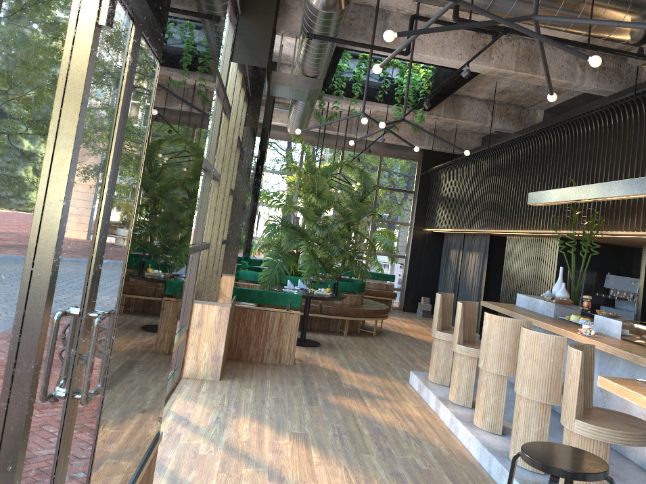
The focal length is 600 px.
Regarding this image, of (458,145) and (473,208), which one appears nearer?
(473,208)

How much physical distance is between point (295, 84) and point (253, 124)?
4.10 ft

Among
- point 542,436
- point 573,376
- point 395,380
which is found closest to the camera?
point 573,376

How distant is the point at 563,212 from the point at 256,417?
15.3 feet

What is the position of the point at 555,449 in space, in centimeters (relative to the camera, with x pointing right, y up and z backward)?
(116, -104, -299)

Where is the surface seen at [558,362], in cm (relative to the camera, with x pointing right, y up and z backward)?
(166, -85, -417)

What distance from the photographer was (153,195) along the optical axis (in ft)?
5.20

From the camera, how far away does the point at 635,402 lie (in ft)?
9.34

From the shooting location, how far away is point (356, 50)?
768cm

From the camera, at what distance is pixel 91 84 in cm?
140

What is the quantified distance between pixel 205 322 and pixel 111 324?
5024mm

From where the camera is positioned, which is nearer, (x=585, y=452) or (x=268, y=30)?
(x=585, y=452)

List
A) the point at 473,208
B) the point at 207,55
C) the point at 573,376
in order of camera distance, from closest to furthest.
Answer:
the point at 207,55
the point at 573,376
the point at 473,208

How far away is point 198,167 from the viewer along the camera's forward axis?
2.33 metres

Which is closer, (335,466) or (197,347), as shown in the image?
(335,466)

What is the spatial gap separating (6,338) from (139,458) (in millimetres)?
806

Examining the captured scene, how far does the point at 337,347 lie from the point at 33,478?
7633mm

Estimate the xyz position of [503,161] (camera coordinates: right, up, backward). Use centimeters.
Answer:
(304, 136, -983)

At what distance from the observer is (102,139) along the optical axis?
1.40m

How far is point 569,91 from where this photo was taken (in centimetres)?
930

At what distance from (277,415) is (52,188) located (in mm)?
4357

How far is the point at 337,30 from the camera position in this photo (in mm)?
5654

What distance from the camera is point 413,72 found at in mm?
9895
